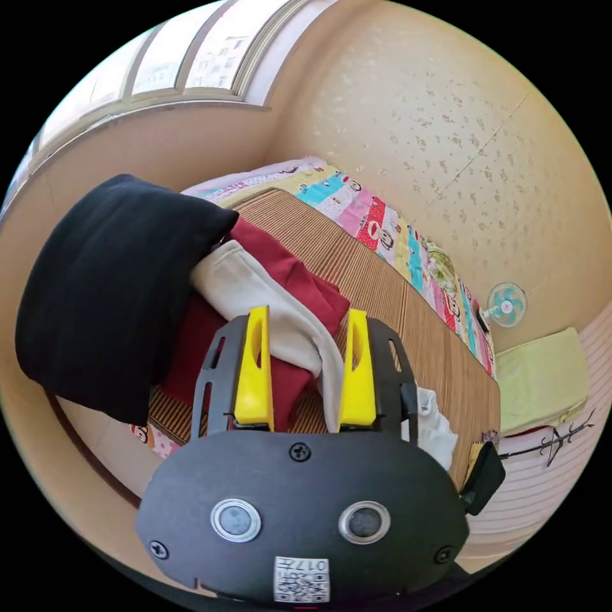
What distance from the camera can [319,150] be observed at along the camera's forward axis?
112.4cm

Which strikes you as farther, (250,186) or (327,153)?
(327,153)

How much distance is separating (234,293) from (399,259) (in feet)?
2.941

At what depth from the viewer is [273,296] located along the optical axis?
27.9cm

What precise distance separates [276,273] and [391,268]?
0.641m

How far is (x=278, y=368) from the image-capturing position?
0.871 feet

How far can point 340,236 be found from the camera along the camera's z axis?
0.722 metres

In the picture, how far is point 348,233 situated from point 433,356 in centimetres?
66.4

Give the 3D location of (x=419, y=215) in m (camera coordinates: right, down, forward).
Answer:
(0.908, -0.788, 1.183)

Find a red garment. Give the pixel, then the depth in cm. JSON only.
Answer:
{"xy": [287, 280], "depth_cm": 36.2}

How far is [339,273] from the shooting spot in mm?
607

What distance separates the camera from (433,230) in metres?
1.207

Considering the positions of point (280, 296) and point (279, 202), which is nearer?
point (280, 296)

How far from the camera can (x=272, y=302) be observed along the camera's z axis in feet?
0.898

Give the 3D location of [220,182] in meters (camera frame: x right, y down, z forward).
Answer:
(-0.416, -0.617, 0.660)

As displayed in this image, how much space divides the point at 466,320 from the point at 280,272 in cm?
140.4

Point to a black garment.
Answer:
(108, 286)

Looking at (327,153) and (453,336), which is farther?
(327,153)

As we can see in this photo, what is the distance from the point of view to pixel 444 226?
44.76 inches
